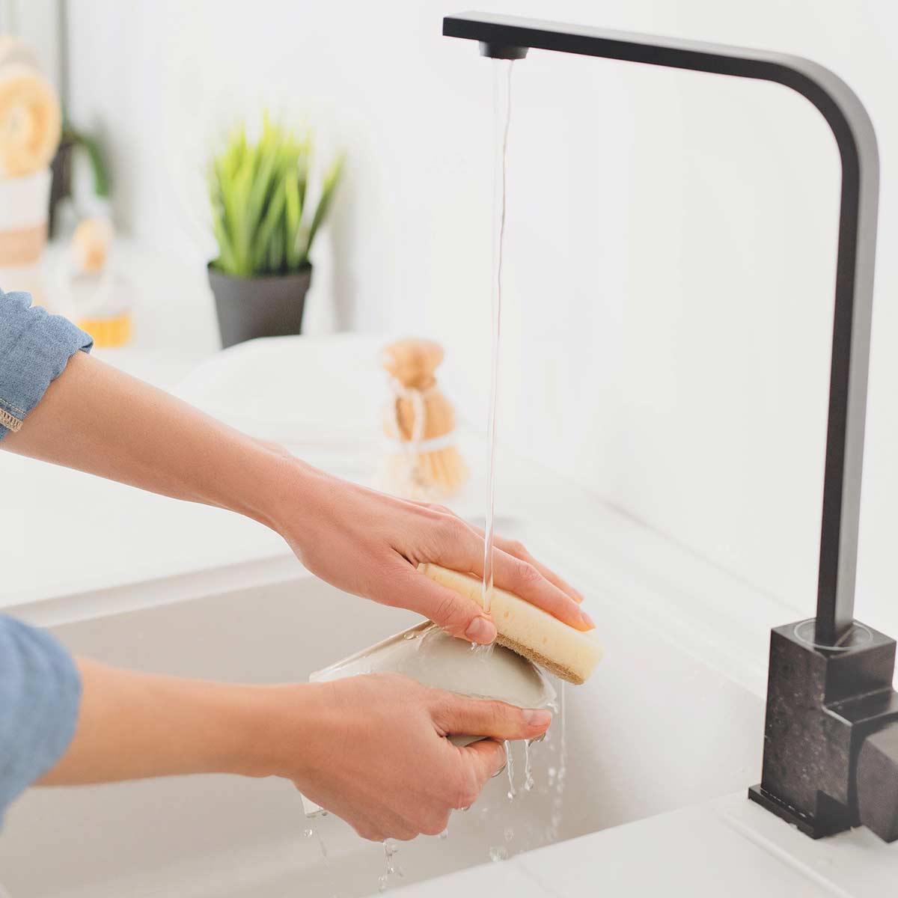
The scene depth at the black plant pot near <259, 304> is 5 feet.
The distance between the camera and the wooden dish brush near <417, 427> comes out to 4 feet.
